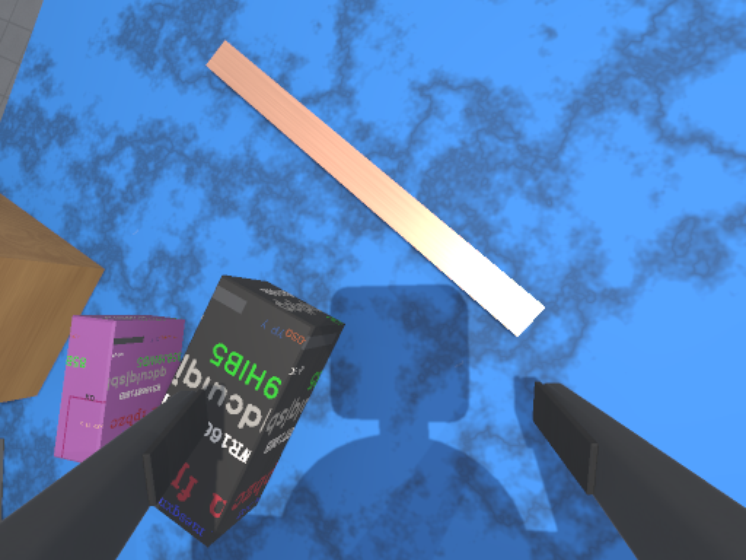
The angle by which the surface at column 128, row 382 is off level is 90°.
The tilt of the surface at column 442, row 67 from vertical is 90°.
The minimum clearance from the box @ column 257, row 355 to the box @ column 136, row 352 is 9 mm.
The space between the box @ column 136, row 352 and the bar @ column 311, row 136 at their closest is 89 mm.
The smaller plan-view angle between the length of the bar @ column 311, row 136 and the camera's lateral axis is 42°.
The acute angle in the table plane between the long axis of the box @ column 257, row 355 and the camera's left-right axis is 63°.
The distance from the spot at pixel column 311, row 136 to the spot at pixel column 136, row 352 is 108 mm.
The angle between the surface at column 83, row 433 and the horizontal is 0°.
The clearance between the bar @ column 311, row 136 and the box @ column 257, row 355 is 41 mm.
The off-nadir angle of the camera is 15°.
